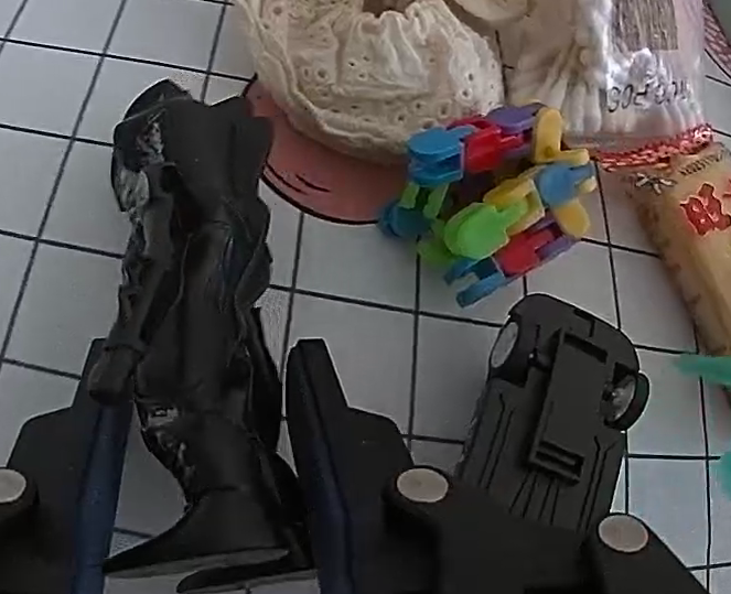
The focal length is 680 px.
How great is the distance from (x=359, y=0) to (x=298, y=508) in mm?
118

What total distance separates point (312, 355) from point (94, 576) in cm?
5.1

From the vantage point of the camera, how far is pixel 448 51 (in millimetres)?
148

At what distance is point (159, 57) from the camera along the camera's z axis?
0.516ft

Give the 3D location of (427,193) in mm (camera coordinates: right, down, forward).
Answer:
(13, -22, 144)

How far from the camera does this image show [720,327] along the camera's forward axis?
159 mm

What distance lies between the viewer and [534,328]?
0.439 ft

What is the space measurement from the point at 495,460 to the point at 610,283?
0.069m

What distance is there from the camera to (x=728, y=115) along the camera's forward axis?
220 millimetres

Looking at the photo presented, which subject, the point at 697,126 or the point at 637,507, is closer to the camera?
the point at 637,507

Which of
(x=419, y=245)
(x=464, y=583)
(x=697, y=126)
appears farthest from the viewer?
(x=697, y=126)

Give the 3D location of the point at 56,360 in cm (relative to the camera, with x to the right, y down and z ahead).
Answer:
(-5.8, 1.4, 12.0)

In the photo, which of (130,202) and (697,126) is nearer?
(130,202)

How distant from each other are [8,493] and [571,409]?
9.9 cm

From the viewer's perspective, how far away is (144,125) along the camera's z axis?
0.127 meters

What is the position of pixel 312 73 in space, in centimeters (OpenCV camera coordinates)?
(-1.1, -5.2, 15.1)

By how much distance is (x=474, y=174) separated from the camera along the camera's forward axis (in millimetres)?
142

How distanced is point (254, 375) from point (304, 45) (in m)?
0.084

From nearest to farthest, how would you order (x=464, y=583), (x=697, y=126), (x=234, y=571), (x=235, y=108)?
(x=464, y=583)
(x=234, y=571)
(x=235, y=108)
(x=697, y=126)

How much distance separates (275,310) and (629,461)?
9.0 centimetres

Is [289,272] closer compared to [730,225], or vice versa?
[289,272]

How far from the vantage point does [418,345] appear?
145 mm

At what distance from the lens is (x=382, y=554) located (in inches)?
3.13
